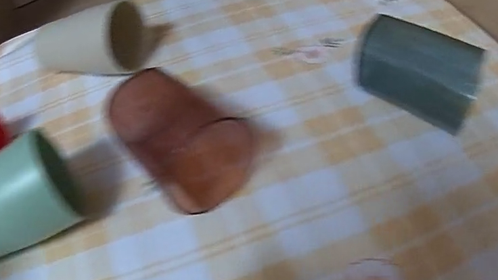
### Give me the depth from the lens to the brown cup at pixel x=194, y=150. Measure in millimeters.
roughly 237 mm

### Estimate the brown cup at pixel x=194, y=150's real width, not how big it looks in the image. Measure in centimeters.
roughly 5.9 cm

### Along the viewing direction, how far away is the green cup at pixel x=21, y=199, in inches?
roughly 9.5 in

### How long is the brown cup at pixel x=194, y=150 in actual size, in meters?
roughly 0.106 m

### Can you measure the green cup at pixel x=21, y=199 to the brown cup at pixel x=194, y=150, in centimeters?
roughly 10.9 cm

